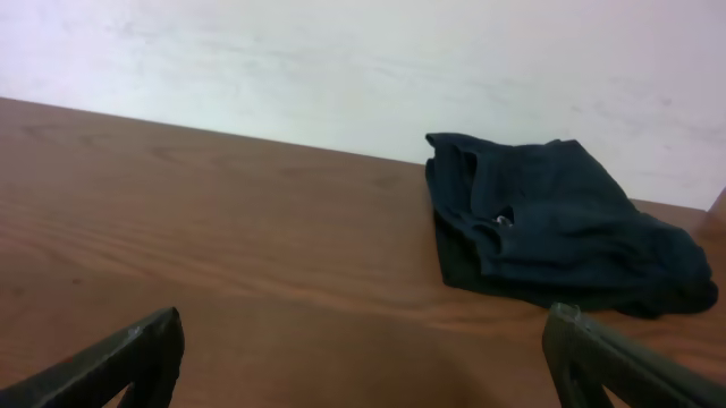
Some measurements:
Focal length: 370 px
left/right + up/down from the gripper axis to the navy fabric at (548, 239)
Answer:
Right 174 mm; down 102 mm
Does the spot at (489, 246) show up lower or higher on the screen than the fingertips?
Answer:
Higher
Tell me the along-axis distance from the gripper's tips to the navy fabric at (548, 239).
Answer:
226 mm
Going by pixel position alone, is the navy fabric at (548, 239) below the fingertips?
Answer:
No
